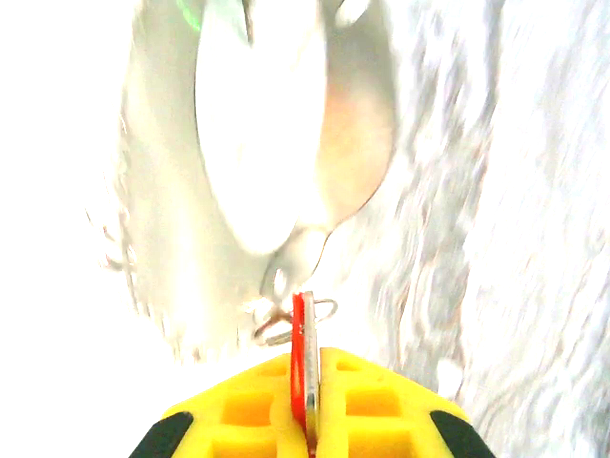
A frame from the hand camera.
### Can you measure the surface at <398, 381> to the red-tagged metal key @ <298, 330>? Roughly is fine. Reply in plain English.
~1 inch

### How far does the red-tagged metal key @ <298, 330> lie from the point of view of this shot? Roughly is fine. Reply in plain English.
Roughly 3 inches.

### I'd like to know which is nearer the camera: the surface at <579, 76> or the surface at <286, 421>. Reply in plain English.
The surface at <286, 421> is in front.

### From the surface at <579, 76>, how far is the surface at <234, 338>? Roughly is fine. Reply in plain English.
I get 12 inches.

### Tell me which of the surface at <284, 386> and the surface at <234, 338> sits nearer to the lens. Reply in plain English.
That's the surface at <284, 386>.

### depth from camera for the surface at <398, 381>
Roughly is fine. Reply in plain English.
Around 3 inches.

